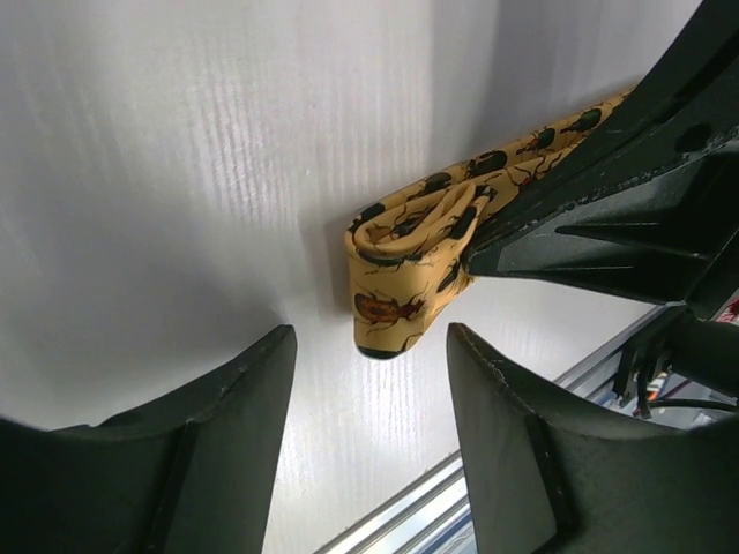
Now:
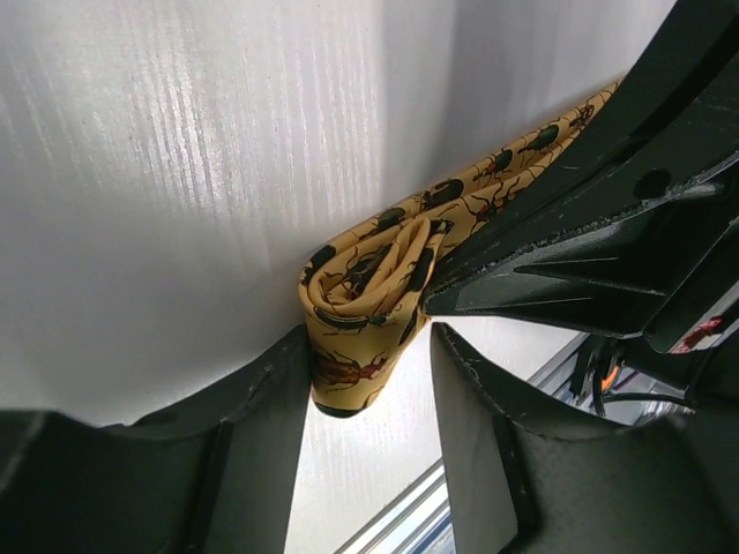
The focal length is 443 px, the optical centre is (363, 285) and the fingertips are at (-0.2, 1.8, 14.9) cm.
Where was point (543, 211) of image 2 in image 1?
[585, 171]
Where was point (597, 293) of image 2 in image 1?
[638, 261]
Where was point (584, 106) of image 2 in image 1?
[628, 93]
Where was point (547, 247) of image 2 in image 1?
[589, 205]
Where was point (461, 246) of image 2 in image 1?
[504, 209]
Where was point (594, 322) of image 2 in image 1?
[636, 289]
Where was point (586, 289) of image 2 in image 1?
[626, 255]
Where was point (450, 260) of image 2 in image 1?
[494, 221]
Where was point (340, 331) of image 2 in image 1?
[380, 268]
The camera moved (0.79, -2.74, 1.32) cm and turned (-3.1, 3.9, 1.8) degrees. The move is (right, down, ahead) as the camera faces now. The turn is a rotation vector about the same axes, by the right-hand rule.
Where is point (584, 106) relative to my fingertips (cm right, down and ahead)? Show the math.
Match in image 1: (628, 93)
Lens distortion: small
Without the rotation = (628, 93) rotated by (3.1, -3.9, -1.8) degrees = (588, 64)
Parallax in y = 64 - 106 = -42 px
Pixels from centre = 64 - 285 = -221 px
Depth = (focal length × move down - pixels from centre × move ahead) / parallax = (443 × (-2.74) - (-221) × 1.32) / (-42) = (-1213.82 - (-291.72)) / (-42) = -922.1 / (-42) = 22.0 cm
Right of the camera ≈ 11.4 cm
Down from the camera ≈ -9.1 cm
From the fingertips = (right, down, depth) - fingertips = (11.4, -9.1, 22.0) - (-0.2, 1.8, 14.9) = (11.6, -10.9, 7.1) cm
Between the fingers? no
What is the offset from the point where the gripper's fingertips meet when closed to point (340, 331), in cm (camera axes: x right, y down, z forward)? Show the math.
Match in image 1: (380, 268)
Lens distortion: small
Without the rotation = (380, 268) rotated by (3.1, -3.9, -1.8) degrees = (349, 244)
Parallax in y = 244 - 331 = -87 px
Pixels from centre = 244 - 285 = -41 px
Depth = (focal length × move down - pixels from centre × move ahead) / parallax = (443 × (-2.74) - (-41) × 1.32) / (-87) = (-1213.82 - (-54.12)) / (-87) = -1159.7 / (-87) = 13.3 cm
Right of the camera = (x - centre x) × depth / focal length = (340 - 363) × 13.3 / 443 = -0.7 cm
Down from the camera = (y - centre y) × depth / focal length = (331 - 285) × 13.3 / 443 = 1.4 cm
From the fingertips = (right, down, depth) - fingertips = (-0.7, 1.4, 13.3) - (-0.2, 1.8, 14.9) = (-0.5, -0.4, -1.6) cm
Between the fingers? maybe
